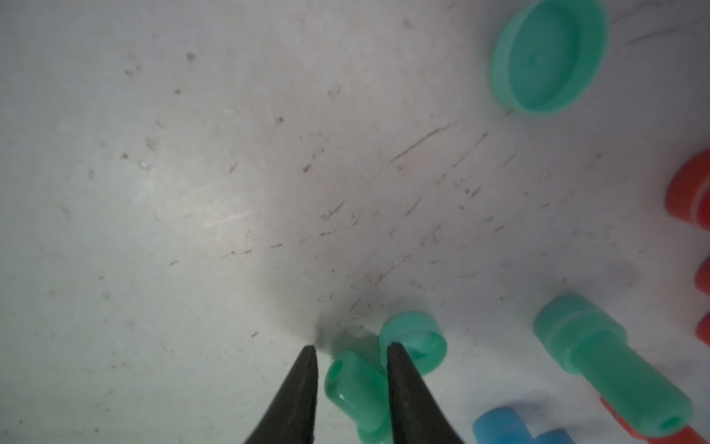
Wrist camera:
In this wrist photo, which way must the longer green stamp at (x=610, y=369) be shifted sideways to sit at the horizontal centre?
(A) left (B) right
A
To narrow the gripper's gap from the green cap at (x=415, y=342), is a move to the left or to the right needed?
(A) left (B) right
B
